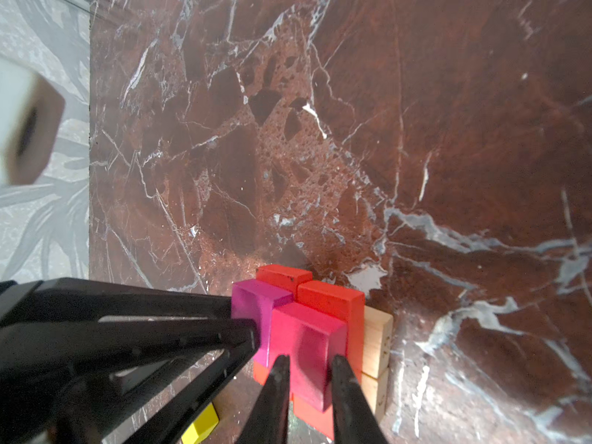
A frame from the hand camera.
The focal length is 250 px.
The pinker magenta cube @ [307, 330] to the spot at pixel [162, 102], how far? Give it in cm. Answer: 28.7 cm
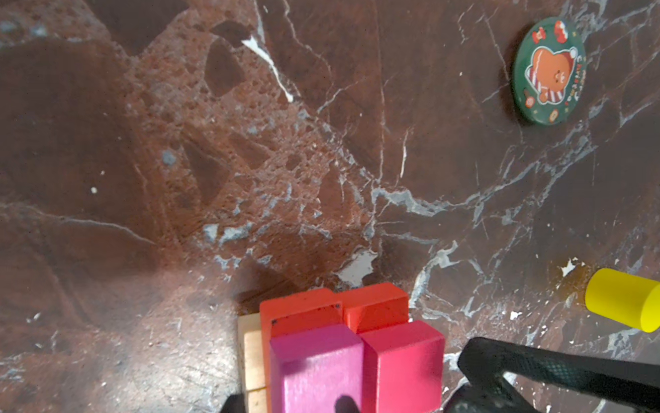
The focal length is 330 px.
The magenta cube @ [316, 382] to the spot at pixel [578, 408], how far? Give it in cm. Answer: 26.5 cm
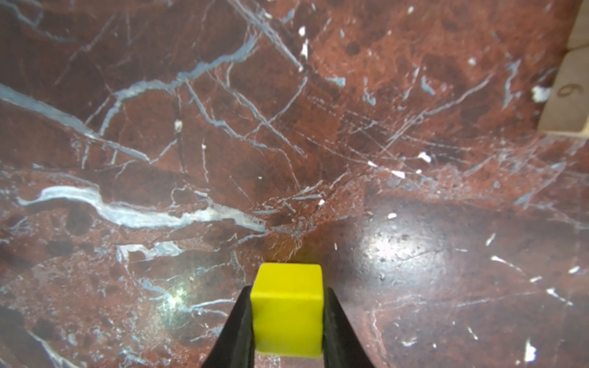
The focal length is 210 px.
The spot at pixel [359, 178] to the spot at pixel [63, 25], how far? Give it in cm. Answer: 13.2 cm
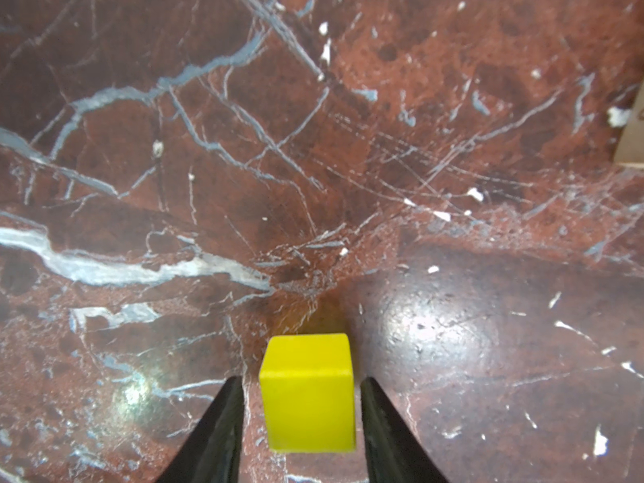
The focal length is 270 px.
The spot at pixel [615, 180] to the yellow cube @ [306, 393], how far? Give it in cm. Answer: 11.1 cm
